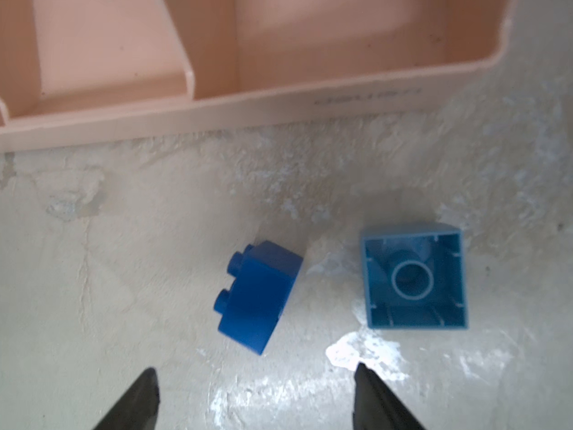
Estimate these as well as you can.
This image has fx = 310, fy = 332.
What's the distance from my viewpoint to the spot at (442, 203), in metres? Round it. 0.13m
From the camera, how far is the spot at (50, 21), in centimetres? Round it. 12cm
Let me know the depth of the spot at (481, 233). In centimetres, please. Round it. 13cm
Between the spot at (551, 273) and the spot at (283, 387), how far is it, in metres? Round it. 0.12m
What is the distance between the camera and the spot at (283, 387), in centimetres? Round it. 15cm
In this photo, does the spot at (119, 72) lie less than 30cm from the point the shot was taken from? yes
